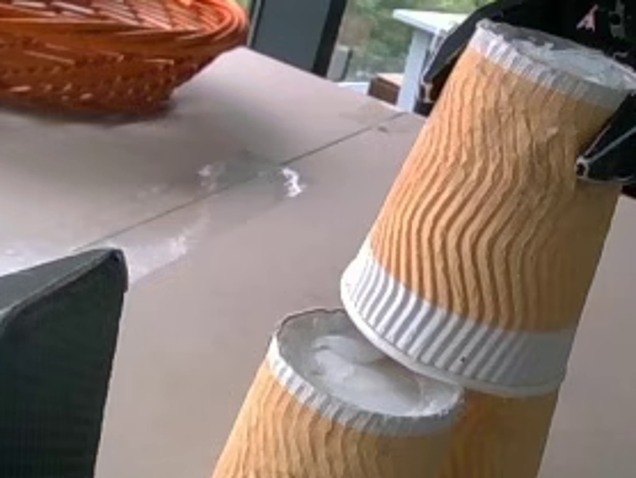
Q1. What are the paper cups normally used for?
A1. They are normally used for holding drinks.

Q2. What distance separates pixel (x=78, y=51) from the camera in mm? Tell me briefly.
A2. About 470 millimeters.

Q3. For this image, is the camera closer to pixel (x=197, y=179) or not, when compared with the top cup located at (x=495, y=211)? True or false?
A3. false

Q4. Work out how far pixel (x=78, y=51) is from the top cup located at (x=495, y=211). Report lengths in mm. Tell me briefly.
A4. Close to 311 millimeters.

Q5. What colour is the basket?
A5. The basket is orange.

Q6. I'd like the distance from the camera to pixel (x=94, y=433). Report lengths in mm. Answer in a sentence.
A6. I'd estimate 92 millimeters.

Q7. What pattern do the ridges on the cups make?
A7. Wavy lines

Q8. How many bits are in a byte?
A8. Eight bits

